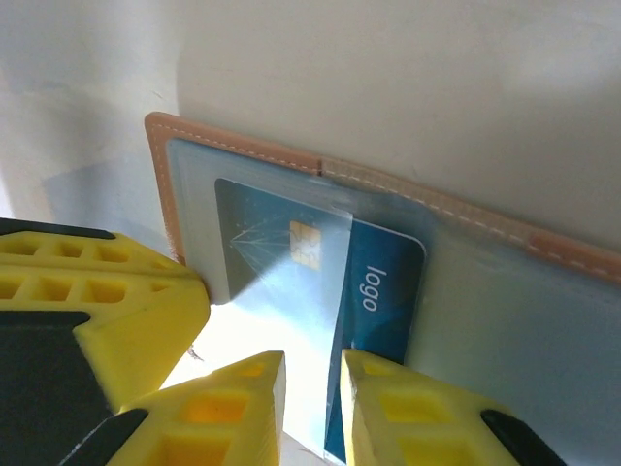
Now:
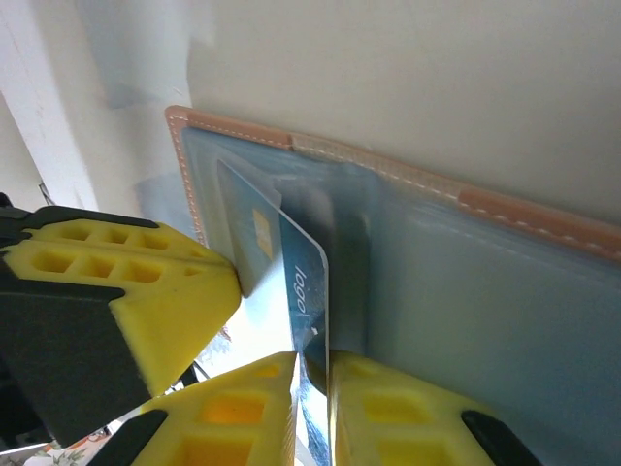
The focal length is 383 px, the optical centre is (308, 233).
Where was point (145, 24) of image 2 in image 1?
[118, 16]
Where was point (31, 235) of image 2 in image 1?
out of view
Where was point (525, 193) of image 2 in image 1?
[599, 239]
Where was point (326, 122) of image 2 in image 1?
[366, 150]
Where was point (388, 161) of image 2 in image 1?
[443, 197]
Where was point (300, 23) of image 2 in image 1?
[348, 43]
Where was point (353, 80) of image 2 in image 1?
[410, 110]
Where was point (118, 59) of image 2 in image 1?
[71, 50]
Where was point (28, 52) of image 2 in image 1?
out of view
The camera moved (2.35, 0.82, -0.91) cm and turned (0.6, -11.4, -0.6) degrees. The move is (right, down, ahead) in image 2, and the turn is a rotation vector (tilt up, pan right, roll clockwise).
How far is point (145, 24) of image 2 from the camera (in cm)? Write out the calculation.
Match in image 1: (118, 16)
Lens distortion: small
Corrected for the turn = (118, 16) rotated by (-0.6, 11.4, 0.6) degrees = (208, 35)
Disparity in x = 208 - 145 = 63 px
Pixels from centre = 208 - 308 = -100 px
Depth = (focal length × move right - pixels from centre × move ahead) / disparity = (383 × 2.35 - (-100) × (-0.91)) / 63 = (900.05 - 91) / 63 = 809.05 / 63 = 12.8 cm
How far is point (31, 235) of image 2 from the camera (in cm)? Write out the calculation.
Match in image 1: out of view, so can't triangulate
Depth ≈ 11.6 cm
